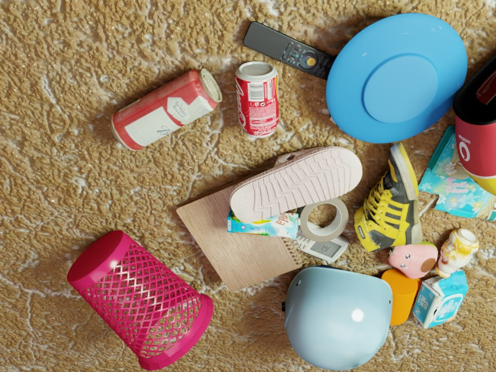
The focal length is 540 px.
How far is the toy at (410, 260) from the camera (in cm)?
110.9
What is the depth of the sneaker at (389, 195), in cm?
98.2
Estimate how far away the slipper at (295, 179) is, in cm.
94.4
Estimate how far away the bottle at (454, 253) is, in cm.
110.7
